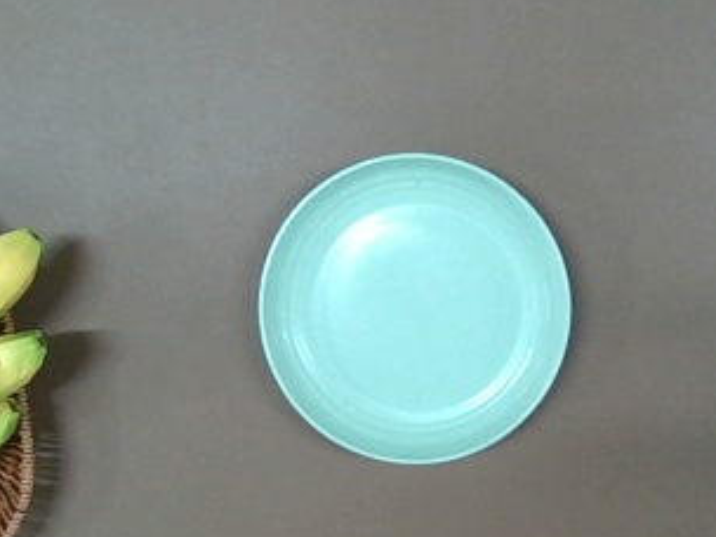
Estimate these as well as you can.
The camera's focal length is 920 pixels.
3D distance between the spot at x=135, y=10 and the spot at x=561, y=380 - 36.2 cm
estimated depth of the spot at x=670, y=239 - 58.5 cm
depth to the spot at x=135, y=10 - 61.1 cm
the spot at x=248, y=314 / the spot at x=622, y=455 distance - 26.9 cm
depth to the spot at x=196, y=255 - 61.8 cm
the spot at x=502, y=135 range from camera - 59.2 cm
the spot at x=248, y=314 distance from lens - 61.8 cm
